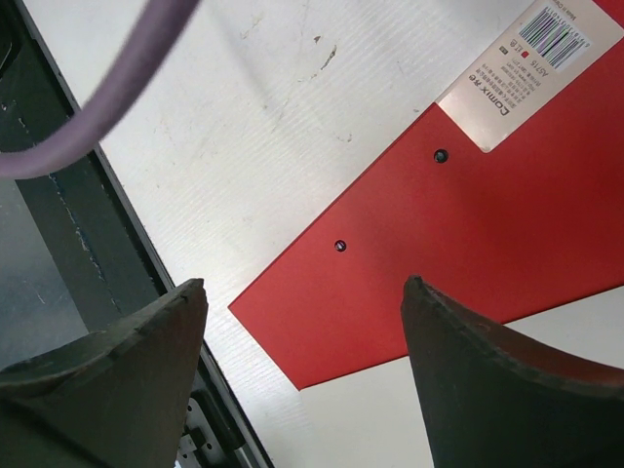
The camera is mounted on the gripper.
- In gripper-forward terms, how far away is the red cover at (537, 223) from the tips, in millimetres?
= 69
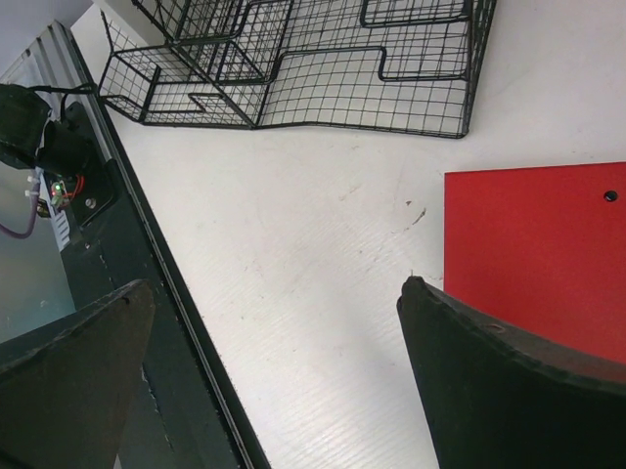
- In gripper-forward terms, how far away is the red notebook at (570, 234) from the tips, in millimetres?
= 111
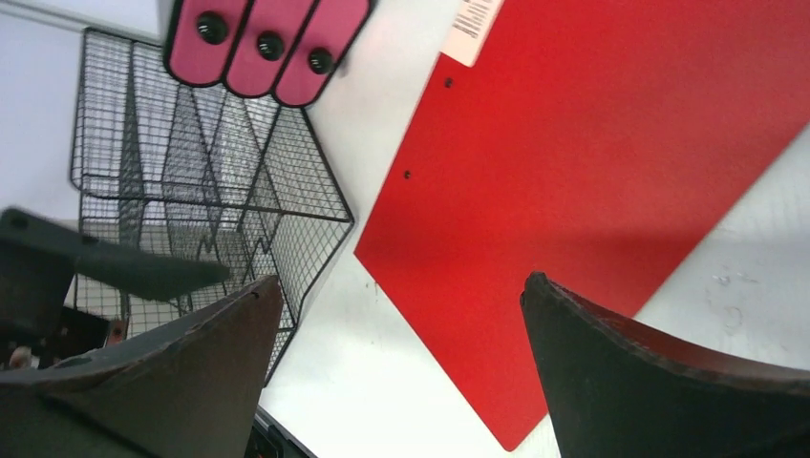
- In gripper-forward terms, how far away is the red notebook at (588, 145) from the tips, in millimetres?
= 118
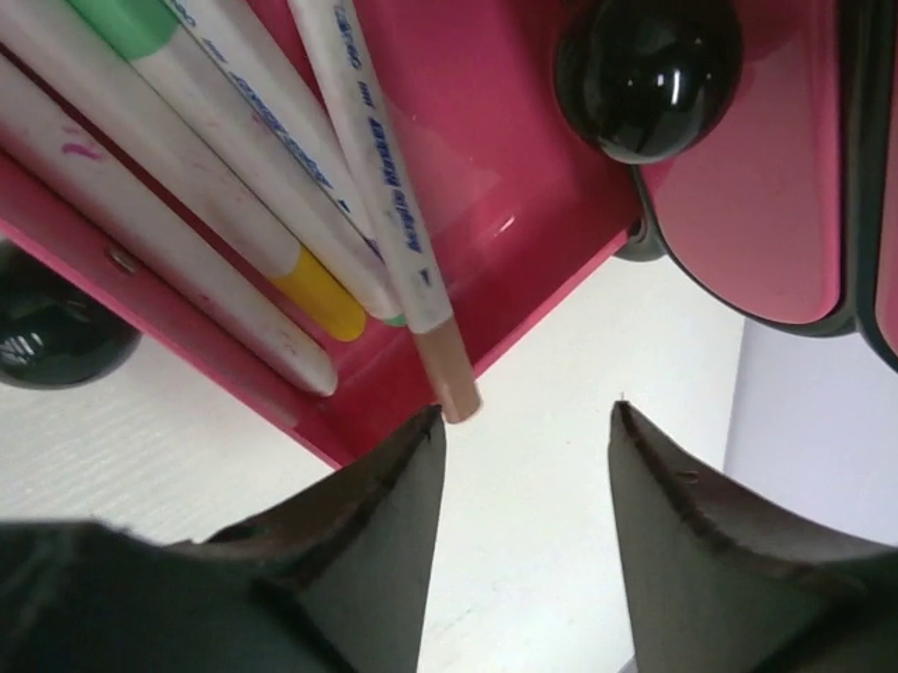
- In gripper-forward terms, how far away is the marker at (334, 45) from the tips, in millimetres?
= 48
